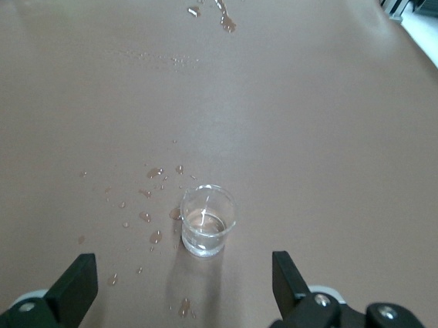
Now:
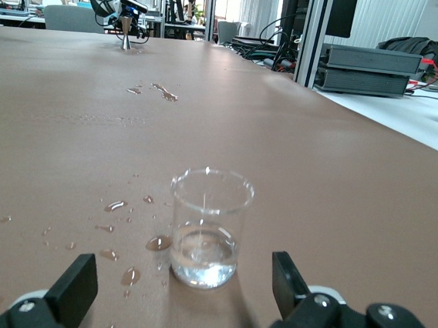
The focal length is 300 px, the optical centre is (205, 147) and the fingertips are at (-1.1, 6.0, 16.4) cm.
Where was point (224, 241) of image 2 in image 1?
[219, 224]
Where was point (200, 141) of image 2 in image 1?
[240, 101]
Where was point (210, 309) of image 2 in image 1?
[199, 271]
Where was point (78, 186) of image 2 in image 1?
[131, 148]
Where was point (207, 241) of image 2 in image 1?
[207, 223]
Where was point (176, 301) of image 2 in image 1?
[179, 260]
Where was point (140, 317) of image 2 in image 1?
[157, 267]
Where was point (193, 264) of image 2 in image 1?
[194, 238]
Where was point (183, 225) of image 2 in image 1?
[193, 212]
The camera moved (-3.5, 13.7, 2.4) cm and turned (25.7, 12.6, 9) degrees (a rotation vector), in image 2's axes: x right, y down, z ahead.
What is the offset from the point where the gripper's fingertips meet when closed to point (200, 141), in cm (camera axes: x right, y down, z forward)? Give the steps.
In image 1: (240, 101)
Lens distortion: small
Without the rotation = (240, 101) rotated by (-25.7, -12.6, -9) degrees = (176, 239)
Parallax in y = 239 − 141 = 98 px
Pixels from centre = 239 − 147 = 92 px
Depth = (focal length × move down − pixels from centre × move ahead) / parallax = (300 × 13.7 − 92 × 2.4) / 98 = (4110 − 220.8) / 98 = 3889.2 / 98 = 39.7 cm
Right of the camera = (x − centre x) × depth / focal length = (200 − 205) × 39.7 / 300 = -0.7 cm
Down from the camera = (y − centre y) × depth / focal length = (141 − 147) × 39.7 / 300 = -0.8 cm
From the fingertips = (right, down, depth) − fingertips = (-0.7, -0.8, 39.7) − (-1.1, 6.0, 16.4) = (0.4, -6.8, 23.3) cm
Between the fingers? no
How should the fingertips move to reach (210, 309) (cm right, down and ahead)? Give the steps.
In image 1: (199, 271)
Lens distortion: small
Without the rotation = (199, 271) rotated by (-25.7, -12.6, -9) degrees = (157, 495)
Parallax in y = 495 − 309 = 186 px
Pixels from centre = 495 − 147 = 348 px
Depth = (focal length × move down − pixels from centre × move ahead) / parallax = (300 × 13.7 − 348 × 2.4) / 186 = (4110 − 835.2) / 186 = 3274.8 / 186 = 17.6 cm
Right of the camera = (x − centre x) × depth / focal length = (210 − 205) × 17.6 / 300 = 0.3 cm
Down from the camera = (y − centre y) × depth / focal length = (309 − 147) × 17.6 / 300 = 9.5 cm
From the fingertips = (right, down, depth) − fingertips = (0.3, 9.5, 17.6) − (-1.1, 6.0, 16.4) = (1.4, 3.5, 1.2) cm
Between the fingers? no
